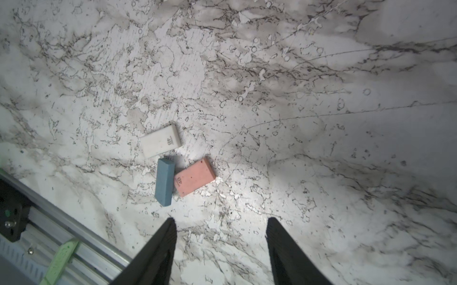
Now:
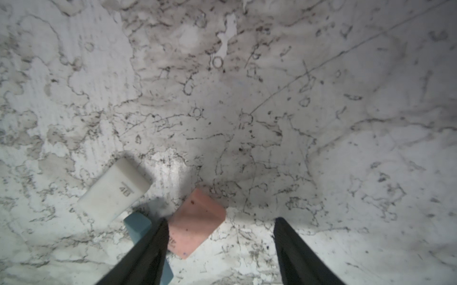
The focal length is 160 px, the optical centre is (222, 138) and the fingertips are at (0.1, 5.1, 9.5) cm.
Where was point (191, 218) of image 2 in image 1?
[196, 171]
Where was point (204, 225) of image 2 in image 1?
[201, 178]
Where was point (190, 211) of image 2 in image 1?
[197, 166]
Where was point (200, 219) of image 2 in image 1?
[201, 173]
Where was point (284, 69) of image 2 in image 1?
[269, 114]
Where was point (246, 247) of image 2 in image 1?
[218, 208]
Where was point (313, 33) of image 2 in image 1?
[286, 103]
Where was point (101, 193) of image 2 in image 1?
[154, 138]
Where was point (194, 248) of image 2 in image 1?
[189, 191]
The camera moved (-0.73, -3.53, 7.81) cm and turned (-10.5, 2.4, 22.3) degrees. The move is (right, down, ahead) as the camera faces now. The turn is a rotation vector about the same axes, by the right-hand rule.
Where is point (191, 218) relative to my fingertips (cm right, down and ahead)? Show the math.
Match in image 1: (196, 171)
Lens distortion: small
Corrected for the turn = (196, 171) rotated by (10.5, -2.4, -22.3) degrees = (199, 151)
Disparity in y = 151 - 218 = -67 px
Pixels from centre = 151 - 138 = 13 px
Depth = (focal length * move down - pixels from centre * move ahead) / disparity = (160 * (-3.53) - 13 * 7.81) / (-67) = (-564.8 - 101.53) / (-67) = -666.33 / (-67) = 9.9 cm
Right of the camera ≈ -2.0 cm
Down from the camera ≈ 4.7 cm
From the fingertips = (right, down, depth) - fingertips = (-2.0, 4.7, 9.9) - (0.1, 5.1, 9.5) = (-2.1, -0.4, 0.4) cm
Would closing now pinch that exact spot? maybe
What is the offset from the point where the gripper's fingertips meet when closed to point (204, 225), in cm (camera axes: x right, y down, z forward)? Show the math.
Match in image 1: (201, 178)
Lens distortion: small
Corrected for the turn = (201, 178) rotated by (10.5, -2.4, -22.3) degrees = (206, 155)
Disparity in y = 155 - 225 = -70 px
Pixels from centre = 155 - 138 = 17 px
Depth = (focal length * move down - pixels from centre * move ahead) / disparity = (160 * (-3.53) - 17 * 7.81) / (-70) = (-564.8 - 132.77) / (-70) = -697.57 / (-70) = 10.0 cm
Right of the camera ≈ -1.2 cm
Down from the camera ≈ 5.1 cm
From the fingertips = (right, down, depth) - fingertips = (-1.2, 5.1, 10.0) - (0.1, 5.1, 9.5) = (-1.3, 0.0, 0.5) cm
Would closing now pinch that exact spot? yes
